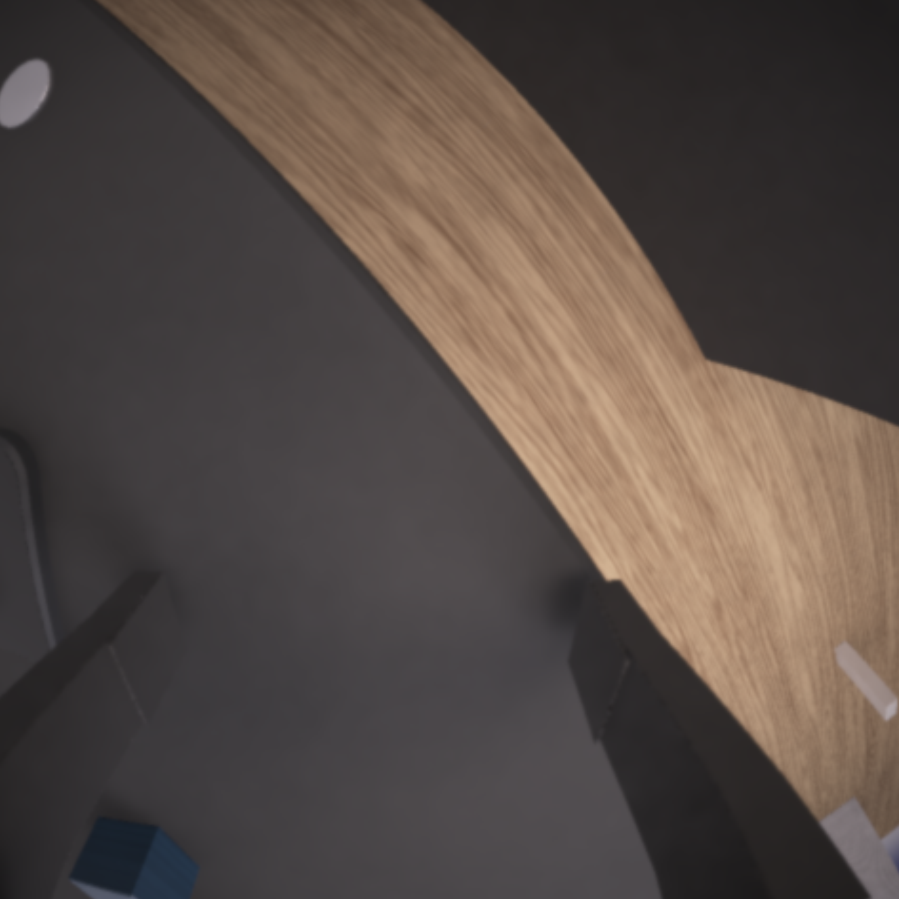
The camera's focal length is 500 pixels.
Input: displacement to the cube @ x=136, y=873, fingertip origin, gripper axes
In cm, please. Reply in plain English.
Output: Move the gripper 10.0 centimetres left, 12.5 centimetres down and 2.4 centimetres back.
Input: To point directly at the coin @ x=27, y=96, which way does the arm need to shift in the wrist camera view, upward or downward? Reply in plain English.
Output: Nudge it up.
Input: What's the distance from the claw tips to the spot at x=307, y=680 (cm)? Reply in plain English.
Output: Roughly 3.1 centimetres.
Input: How much lateral travel brings the tool tip in line with the coin @ x=27, y=96 (cm)? Reply in plain English.
Output: Should be 8.0 centimetres left.
Input: Q: how far are the fingertips from the spot at x=423, y=614 (cm)? Reply in plain English.
Output: I'd put it at 1.4 centimetres.
Input: how far to strafe and how far to raise or lower to aim at the spot at x=454, y=602
In cm, please. Reply in plain English.
Output: 1.9 centimetres right and 0.2 centimetres up, then it's aligned.
